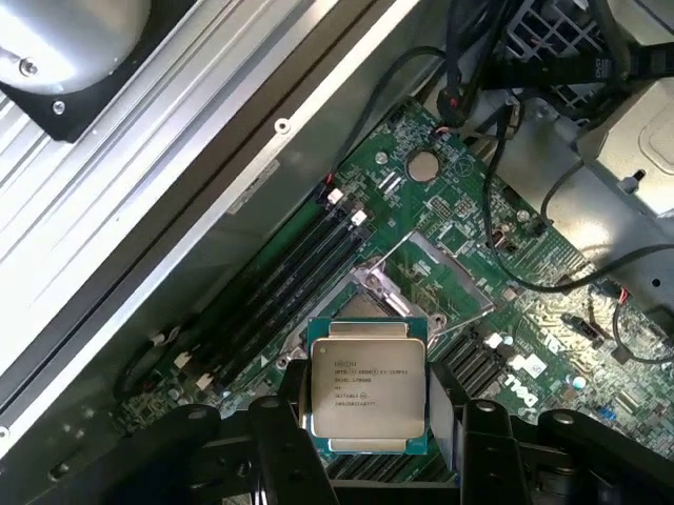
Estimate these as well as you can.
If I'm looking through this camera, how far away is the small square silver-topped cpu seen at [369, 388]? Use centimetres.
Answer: The depth is 14.2 centimetres.
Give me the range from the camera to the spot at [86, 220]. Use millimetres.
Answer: The depth is 315 millimetres.
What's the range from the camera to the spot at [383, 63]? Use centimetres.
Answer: Close to 18.8 centimetres.
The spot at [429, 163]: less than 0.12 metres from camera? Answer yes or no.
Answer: No.
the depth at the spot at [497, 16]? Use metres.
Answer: 0.260 metres, roughly.
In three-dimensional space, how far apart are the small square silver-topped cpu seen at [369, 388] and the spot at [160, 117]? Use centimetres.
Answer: Around 26.8 centimetres, point to point.
